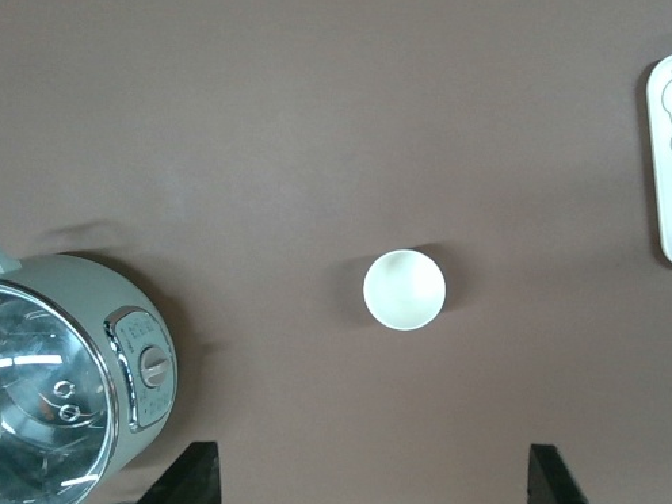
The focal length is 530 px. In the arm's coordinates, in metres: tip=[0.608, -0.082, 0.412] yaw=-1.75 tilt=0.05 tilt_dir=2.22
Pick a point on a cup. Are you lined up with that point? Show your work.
Cup: at (404, 282)
Spot straight below the gripper: (410, 290)
Gap right in the picture ≈ -0.006 m
Gap up in the picture ≈ 0.008 m
Picture right, in the arm's axes = (cos(yaw), sin(yaw)) = (cos(-1.75), sin(-1.75)) = (-0.178, -0.984)
Picture up, in the arm's axes = (-sin(yaw), cos(yaw)) = (0.984, -0.178)
Move = gap right × picture right + gap up × picture up = -0.006 × (-0.178, -0.984) + 0.008 × (0.984, -0.178) = (0.009, 0.004) m
Target = tip + move = (0.608, -0.082) + (0.009, 0.004) = (0.617, -0.078) m
Length of the move = √(0.009² + 0.004²) = 0.010 m
Lined up (within 0.02 m)? 0.010 < 0.02, so yes
